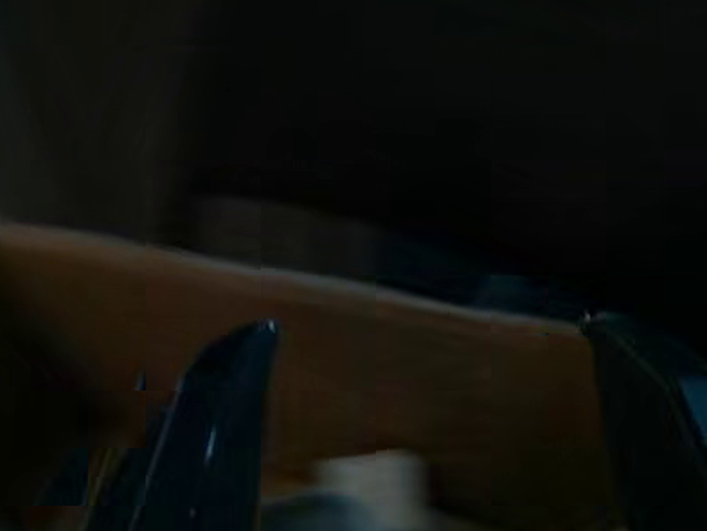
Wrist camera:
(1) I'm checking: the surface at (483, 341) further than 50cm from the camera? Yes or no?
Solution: no
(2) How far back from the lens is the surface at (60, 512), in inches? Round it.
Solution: 20in from the camera.
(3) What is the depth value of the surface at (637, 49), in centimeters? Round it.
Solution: Looks like 31cm.
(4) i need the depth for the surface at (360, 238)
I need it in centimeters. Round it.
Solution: It's 42cm away.
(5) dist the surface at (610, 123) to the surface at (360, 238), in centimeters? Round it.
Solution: I get 16cm.
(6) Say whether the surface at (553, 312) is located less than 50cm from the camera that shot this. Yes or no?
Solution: yes
